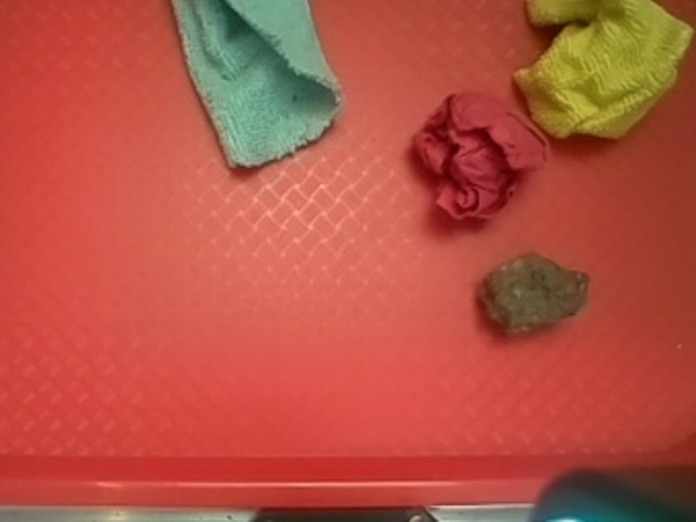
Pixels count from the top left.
[request] What's the range from the camera to the tray @ column 76, row 342? Roughly is fine. Use a full sentence.
[reply] The photo places the tray @ column 76, row 342 at a depth of 274 millimeters.
[request] Is the yellow cloth @ column 606, row 50 out past 560 millimeters from the camera?
[reply] nope
[request] Estimate how far from the lens point column 80, row 469 is. Roughly is fine. Use a full sentence.
[reply] Along the camera's viewing axis, point column 80, row 469 is 261 millimeters out.
